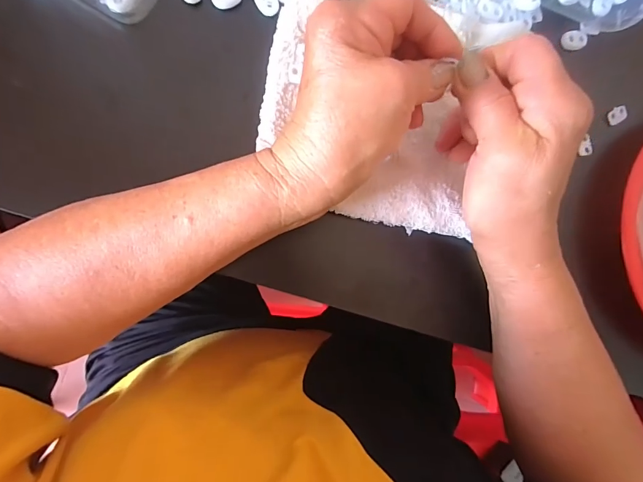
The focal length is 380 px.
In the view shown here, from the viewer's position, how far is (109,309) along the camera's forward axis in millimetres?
208

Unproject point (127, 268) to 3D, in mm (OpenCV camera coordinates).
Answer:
(-103, 14, 199)

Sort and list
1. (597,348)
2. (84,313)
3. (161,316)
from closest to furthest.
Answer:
(84,313) → (597,348) → (161,316)

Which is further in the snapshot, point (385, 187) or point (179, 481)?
point (385, 187)

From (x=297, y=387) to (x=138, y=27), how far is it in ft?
0.950

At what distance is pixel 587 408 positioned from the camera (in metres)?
0.238

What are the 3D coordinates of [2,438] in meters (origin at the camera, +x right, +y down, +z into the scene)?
(-0.149, 0.092, 0.175)

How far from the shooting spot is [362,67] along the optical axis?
0.168 meters

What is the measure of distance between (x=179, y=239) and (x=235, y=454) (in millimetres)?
121

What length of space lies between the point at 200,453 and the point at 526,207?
21.4cm

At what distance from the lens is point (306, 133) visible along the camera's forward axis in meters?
0.182

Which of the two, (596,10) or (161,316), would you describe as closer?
(596,10)

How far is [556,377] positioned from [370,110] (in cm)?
20.3

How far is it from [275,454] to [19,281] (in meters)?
0.165

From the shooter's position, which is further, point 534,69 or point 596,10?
point 596,10

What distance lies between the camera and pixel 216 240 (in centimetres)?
19.9

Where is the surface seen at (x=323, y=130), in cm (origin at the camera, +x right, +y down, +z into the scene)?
(0.1, -5.2, 17.9)

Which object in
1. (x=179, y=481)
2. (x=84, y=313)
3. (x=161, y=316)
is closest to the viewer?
(x=179, y=481)

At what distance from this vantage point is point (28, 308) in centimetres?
19.4

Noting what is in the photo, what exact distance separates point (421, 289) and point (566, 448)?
16.7cm

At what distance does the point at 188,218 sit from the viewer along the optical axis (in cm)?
19.3

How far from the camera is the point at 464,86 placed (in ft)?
0.692

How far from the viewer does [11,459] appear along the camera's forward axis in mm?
174
